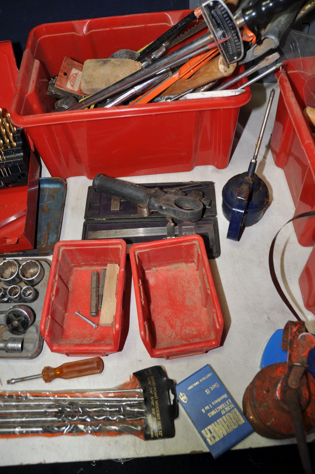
> Could you tell me how far apart the red plastic storage bin seen at (117, 124) and the blue cardboard box seen at (213, 410) really are?
[a] 81.4 cm
[b] 152.0 cm
[c] 43.6 cm
[c] 43.6 cm
> what depth is the blue cardboard box at
[a] 284.2 cm
[b] 172.8 cm
[c] 63.9 cm
[d] 105.1 cm
[c] 63.9 cm
> How far off is the screwdriver with orange handle seen at (66, 371) from whoever took this picture?
[a] 42.0 cm
[b] 107.1 cm
[c] 170.9 cm
[d] 67.1 cm
[d] 67.1 cm
> How far is the empty red tray seen at (175, 297) located from the black plastic case seen at (140, 227)?
[a] 13.4 cm
[b] 19.7 cm
[a] 13.4 cm
